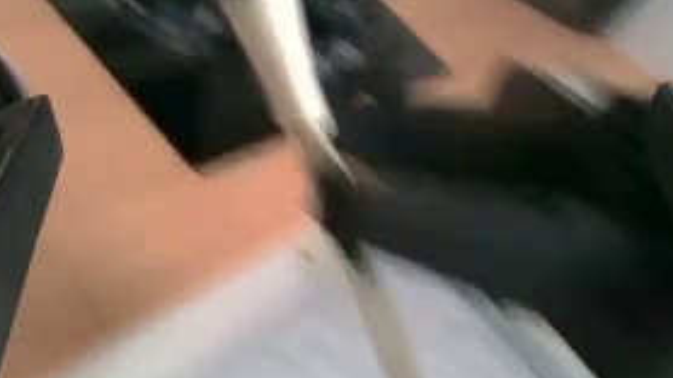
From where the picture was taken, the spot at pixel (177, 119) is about 76 centimeters away.
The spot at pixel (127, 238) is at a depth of 60 centimeters.
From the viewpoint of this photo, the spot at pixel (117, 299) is 56 centimeters away.
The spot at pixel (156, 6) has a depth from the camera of 87 centimeters.
